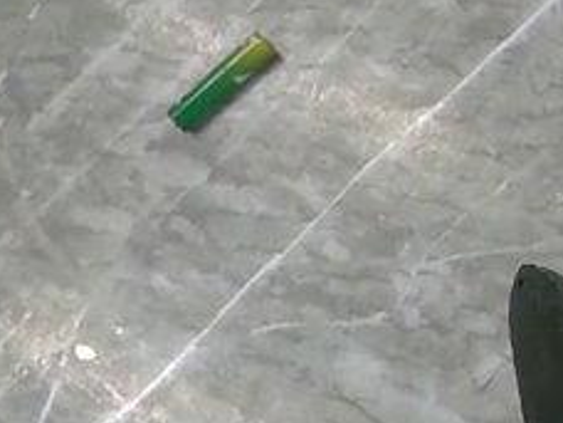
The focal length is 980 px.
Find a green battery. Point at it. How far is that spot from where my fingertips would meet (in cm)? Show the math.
Where the fingertips would meet: pixel (229, 289), depth ≈ 14.9 cm
Green battery: pixel (255, 55), depth ≈ 33.8 cm
Ahead = object depth - fingertip depth = 33.8 - 14.9 = 18.9 cm
Right of the fingertips ≈ 0.2 cm
Down from the fingertips ≈ -5.7 cm
Straight-line distance = √(ahead² + right² + down²) = √(18.9² + 0.2² + (-5.7)²) = 19.7 cm
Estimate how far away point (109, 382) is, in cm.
34.2
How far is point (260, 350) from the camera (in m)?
0.326
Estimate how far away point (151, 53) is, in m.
0.360
